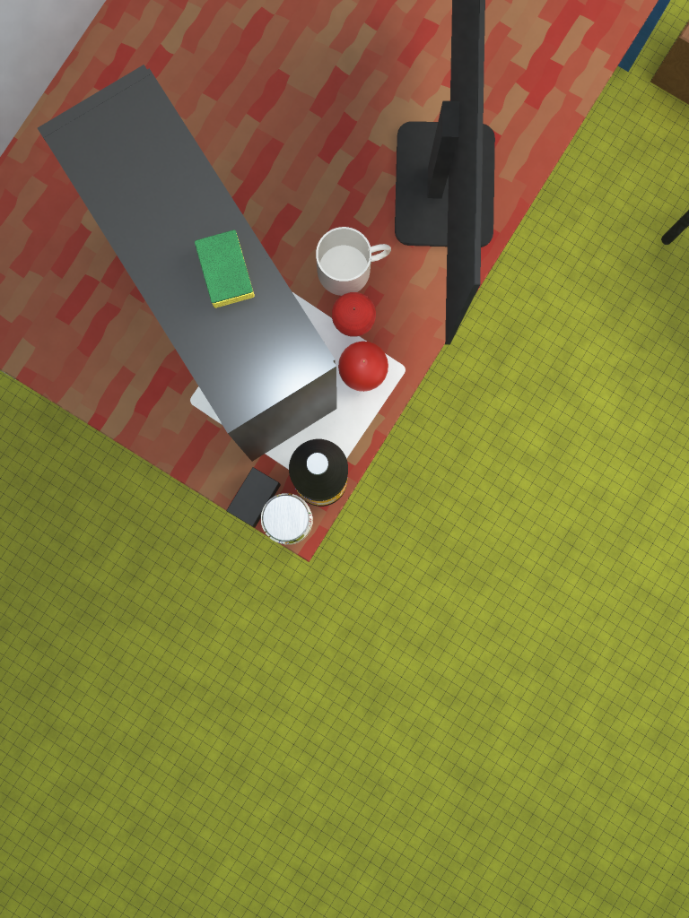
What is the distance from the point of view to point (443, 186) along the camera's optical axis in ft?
5.918

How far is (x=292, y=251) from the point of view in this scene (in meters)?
1.866

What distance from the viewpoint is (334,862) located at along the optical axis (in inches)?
104.54

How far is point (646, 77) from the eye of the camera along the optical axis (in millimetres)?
2853

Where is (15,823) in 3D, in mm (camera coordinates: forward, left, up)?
(2661, 809, -897)

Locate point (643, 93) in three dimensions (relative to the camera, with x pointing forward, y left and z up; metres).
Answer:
(2.848, -0.788, 0.962)

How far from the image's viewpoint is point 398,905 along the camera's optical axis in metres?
2.646

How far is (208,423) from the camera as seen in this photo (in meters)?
1.836

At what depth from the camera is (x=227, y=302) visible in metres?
1.438

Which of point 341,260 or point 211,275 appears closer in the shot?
point 211,275

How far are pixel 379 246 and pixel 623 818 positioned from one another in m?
1.646

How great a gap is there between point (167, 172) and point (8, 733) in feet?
5.654

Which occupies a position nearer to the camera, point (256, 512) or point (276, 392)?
point (276, 392)

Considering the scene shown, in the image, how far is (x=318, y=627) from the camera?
271.1 centimetres

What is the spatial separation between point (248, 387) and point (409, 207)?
1.945 ft

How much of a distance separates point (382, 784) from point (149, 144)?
5.773 feet

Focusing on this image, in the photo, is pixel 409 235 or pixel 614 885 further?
pixel 614 885
